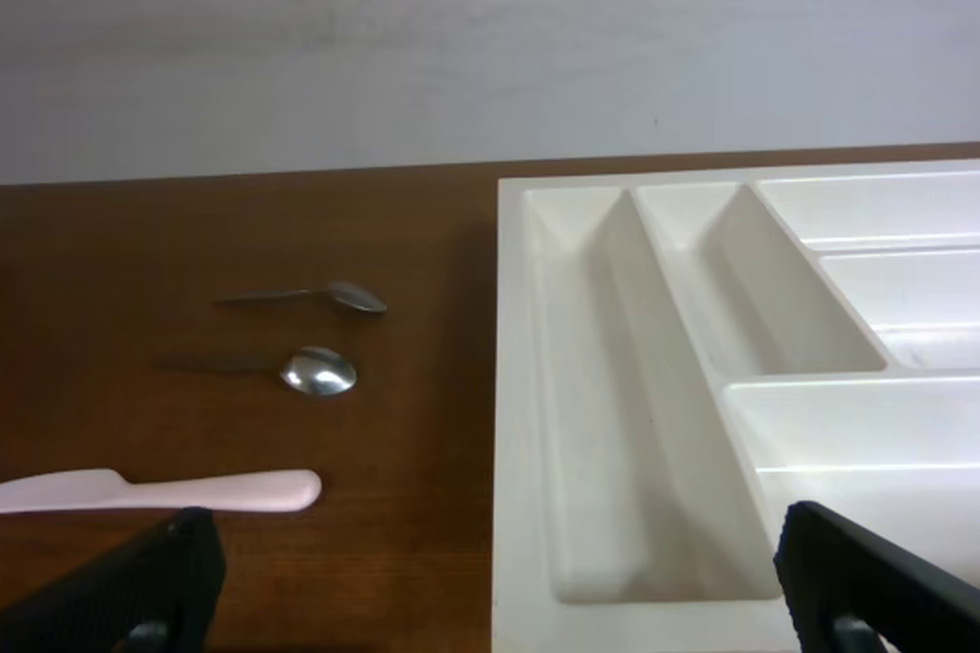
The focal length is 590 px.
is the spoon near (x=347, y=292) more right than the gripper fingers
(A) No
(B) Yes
(A) No

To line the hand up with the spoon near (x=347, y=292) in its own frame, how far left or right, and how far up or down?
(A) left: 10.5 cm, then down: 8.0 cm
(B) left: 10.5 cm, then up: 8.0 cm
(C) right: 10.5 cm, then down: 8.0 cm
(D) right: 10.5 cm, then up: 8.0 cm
(A) left: 10.5 cm, then down: 8.0 cm

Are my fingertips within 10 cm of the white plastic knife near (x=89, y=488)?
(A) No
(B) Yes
(A) No

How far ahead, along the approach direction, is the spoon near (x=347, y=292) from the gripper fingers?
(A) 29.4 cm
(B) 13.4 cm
(A) 29.4 cm

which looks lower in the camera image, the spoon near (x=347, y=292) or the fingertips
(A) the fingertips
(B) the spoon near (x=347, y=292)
(A) the fingertips

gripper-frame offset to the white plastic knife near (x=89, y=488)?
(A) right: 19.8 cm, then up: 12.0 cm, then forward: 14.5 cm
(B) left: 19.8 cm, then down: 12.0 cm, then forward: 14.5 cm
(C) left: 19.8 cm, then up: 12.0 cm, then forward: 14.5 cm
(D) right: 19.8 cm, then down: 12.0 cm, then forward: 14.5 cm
(B) left: 19.8 cm, then down: 12.0 cm, then forward: 14.5 cm

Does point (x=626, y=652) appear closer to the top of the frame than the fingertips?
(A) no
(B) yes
(A) no

